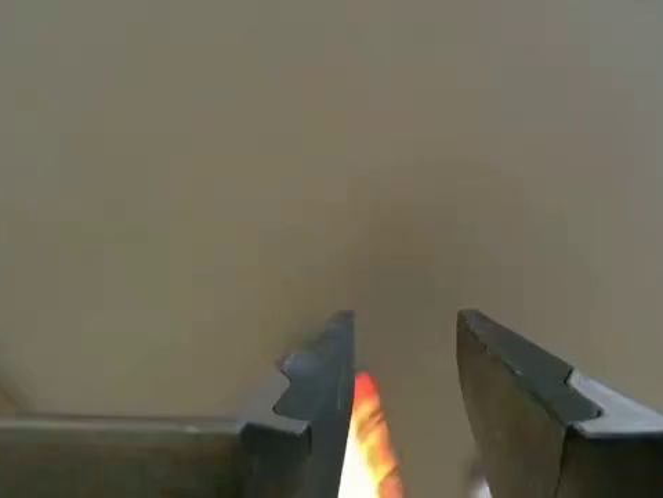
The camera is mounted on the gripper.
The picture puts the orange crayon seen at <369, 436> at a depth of 18.5 cm.
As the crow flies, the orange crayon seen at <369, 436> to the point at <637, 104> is 17.0 cm.
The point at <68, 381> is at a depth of 19.9 cm.
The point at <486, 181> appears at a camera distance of 17.5 cm.
